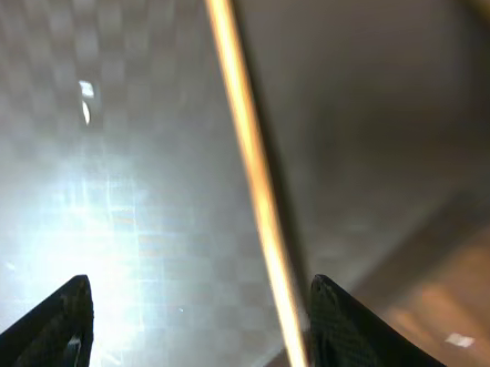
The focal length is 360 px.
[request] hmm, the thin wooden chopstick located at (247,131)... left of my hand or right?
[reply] It's right for the thin wooden chopstick located at (247,131).
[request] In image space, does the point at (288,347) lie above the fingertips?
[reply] No.
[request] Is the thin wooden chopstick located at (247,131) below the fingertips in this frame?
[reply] No.
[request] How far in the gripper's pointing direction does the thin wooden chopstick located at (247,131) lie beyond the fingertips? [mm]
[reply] Close to 95 millimetres.
